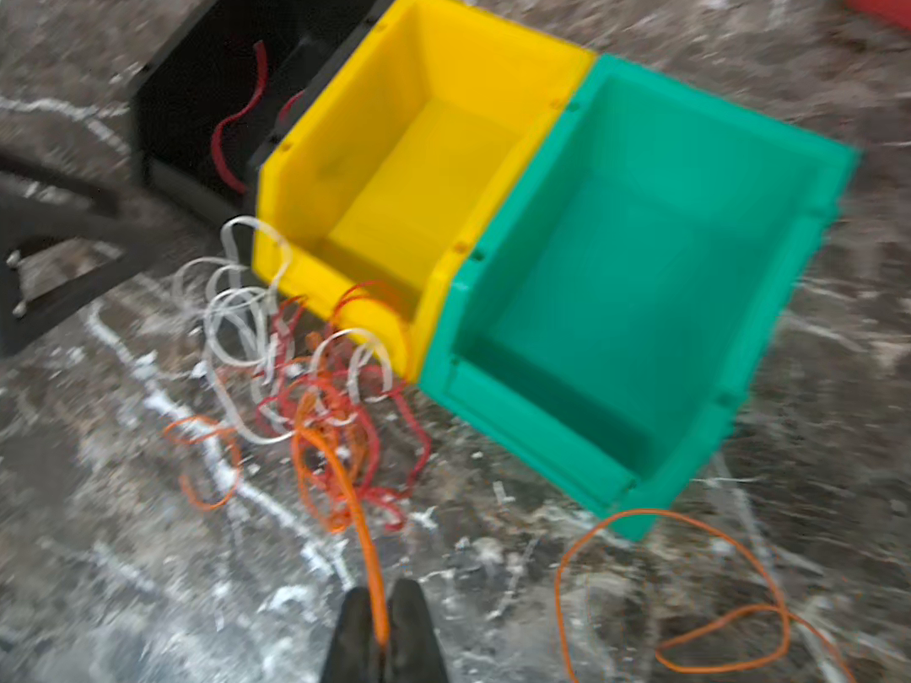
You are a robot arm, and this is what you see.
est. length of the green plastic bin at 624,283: 18.2 centimetres
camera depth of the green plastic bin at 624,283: 31.9 centimetres
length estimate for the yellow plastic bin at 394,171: 18.1 centimetres
